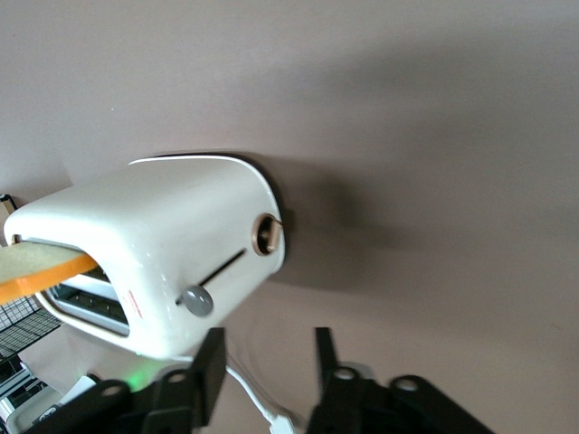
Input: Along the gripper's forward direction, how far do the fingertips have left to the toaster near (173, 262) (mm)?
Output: 88 millimetres.
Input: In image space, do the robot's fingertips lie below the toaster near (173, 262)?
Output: Yes.
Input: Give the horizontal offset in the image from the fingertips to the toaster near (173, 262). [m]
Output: Left: 0.074 metres.
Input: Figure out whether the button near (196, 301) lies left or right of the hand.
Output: Left.
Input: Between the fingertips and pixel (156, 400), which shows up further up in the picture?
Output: The fingertips.
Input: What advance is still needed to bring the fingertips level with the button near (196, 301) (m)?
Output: 0.079 metres.
